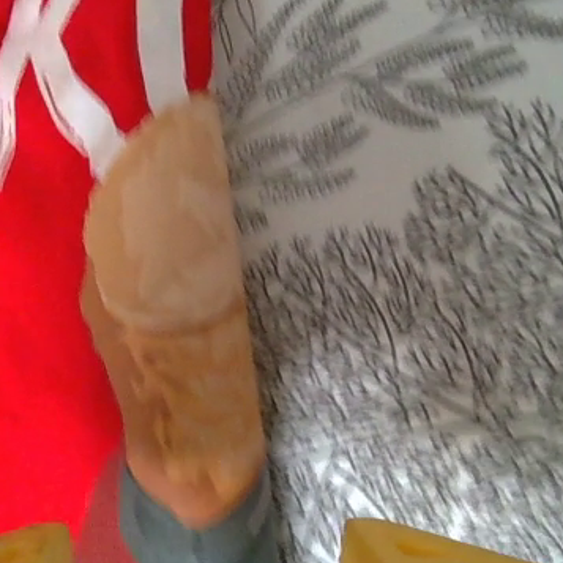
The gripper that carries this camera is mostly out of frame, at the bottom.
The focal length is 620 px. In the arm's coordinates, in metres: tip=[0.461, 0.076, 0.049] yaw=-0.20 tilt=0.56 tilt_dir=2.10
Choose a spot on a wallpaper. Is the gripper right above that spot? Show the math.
Wallpaper: at (464, 114)
Where the gripper would land: (241, 515)
Offset right in the picture ≈ 0.036 m
Offset up in the picture ≈ 0.069 m
Picture right, in the arm's axes = (cos(yaw), sin(yaw)) = (cos(-0.20), sin(-0.20)) = (0.980, -0.199)
Picture up, in the arm's axes = (-sin(yaw), cos(yaw)) = (0.199, 0.980)
Move = offset right * picture right + offset up * picture up = 0.036 * (0.980, -0.199) + 0.069 * (0.199, 0.980) = (0.049, 0.060) m
New position = tip + move = (0.461, 0.076) + (0.049, 0.060) = (0.510, 0.136) m
Length of the move = sqrt(0.049^2 + 0.060^2) = 0.077 m
Lined up (within 0.02 m)? 0.077 >= 0.02, so no
